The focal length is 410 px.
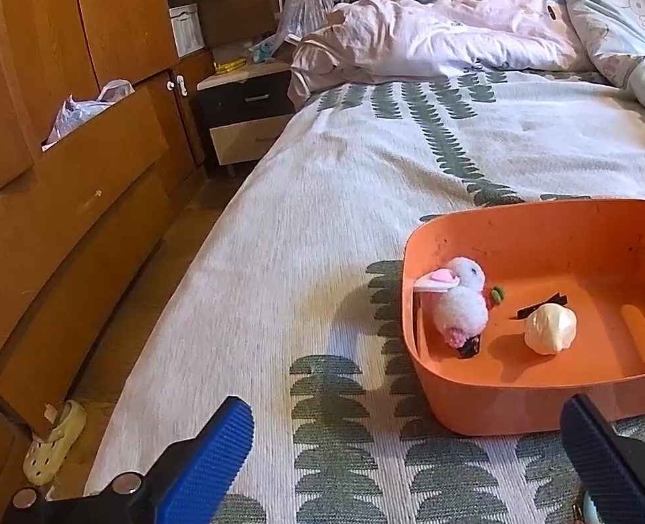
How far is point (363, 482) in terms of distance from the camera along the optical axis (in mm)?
196

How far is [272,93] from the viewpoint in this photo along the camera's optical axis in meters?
1.421

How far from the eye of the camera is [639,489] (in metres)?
0.053

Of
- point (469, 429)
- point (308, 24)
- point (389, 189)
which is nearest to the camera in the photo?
point (469, 429)

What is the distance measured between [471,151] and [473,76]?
0.380 m

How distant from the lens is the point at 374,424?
0.223 m

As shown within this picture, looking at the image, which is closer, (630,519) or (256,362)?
(630,519)

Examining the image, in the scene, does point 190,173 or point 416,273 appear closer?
point 416,273

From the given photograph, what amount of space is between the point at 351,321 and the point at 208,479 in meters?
0.211

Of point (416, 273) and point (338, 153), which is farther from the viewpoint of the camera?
point (338, 153)

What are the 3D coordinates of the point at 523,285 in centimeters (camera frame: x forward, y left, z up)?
(27.9, -14.9, -1.6)

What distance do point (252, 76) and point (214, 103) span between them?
19.8cm

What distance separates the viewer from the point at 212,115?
153.3 cm

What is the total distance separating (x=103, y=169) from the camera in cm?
88.4

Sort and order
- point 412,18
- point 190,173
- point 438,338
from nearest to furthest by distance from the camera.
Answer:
point 438,338
point 412,18
point 190,173

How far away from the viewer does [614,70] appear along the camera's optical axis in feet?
2.118

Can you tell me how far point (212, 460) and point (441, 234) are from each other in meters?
0.224

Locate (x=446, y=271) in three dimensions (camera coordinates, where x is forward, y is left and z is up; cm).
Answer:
(25.5, -7.9, -0.6)

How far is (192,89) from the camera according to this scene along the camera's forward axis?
1.520m

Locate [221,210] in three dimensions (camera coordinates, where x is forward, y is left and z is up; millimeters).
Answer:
(1482, 376, 191)

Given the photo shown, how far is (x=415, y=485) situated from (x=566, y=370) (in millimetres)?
119

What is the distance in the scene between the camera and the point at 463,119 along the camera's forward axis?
60.5cm

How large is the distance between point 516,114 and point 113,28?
3.966 feet
